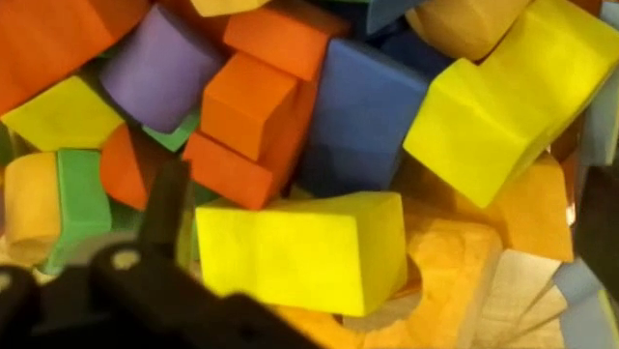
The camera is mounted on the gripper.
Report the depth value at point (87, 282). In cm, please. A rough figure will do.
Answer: Somewhere near 11 cm.
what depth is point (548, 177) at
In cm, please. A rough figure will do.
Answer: Somewhere near 26 cm.
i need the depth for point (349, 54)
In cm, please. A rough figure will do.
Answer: Point (349, 54) sits about 25 cm away.
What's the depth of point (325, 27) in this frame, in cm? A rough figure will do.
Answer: I'd estimate 25 cm.
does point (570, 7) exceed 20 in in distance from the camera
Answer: no
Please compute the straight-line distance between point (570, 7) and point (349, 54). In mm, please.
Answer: Straight line: 86 mm.
